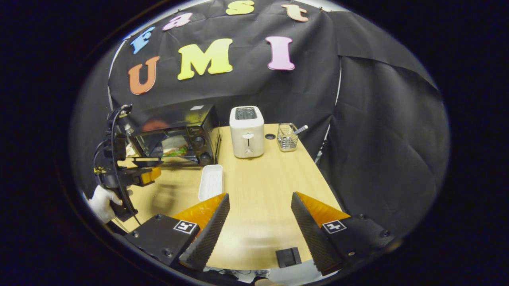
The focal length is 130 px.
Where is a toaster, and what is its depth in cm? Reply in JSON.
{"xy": [246, 131], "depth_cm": 43.7}
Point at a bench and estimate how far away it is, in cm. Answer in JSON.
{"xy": [258, 199], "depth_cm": 35.3}
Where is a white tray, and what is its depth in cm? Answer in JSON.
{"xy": [211, 182], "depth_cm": 39.2}
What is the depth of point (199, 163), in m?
0.443
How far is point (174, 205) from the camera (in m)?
0.309
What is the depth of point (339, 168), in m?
0.787
